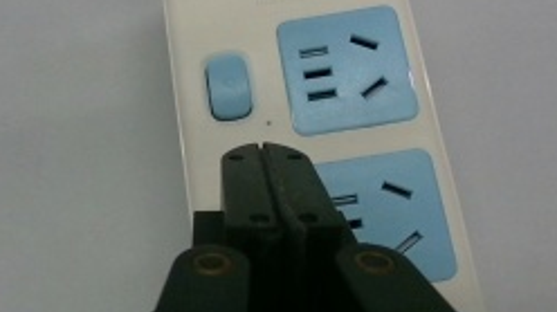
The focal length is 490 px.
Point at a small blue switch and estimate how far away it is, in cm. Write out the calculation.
Pixel: (227, 72)
Endpoints: (229, 52), (229, 120)
Size in pixels = 120 - 52 = 68 px
Real size ≈ 1.9 cm
Distance = focal length · real size / size in pixels = 490 · 1.9 / 68 = 13.7 cm
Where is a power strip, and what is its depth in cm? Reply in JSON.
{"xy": [299, 75], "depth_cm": 13.6}
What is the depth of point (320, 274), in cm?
7.6
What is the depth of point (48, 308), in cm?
15.7
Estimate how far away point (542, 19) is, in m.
0.164
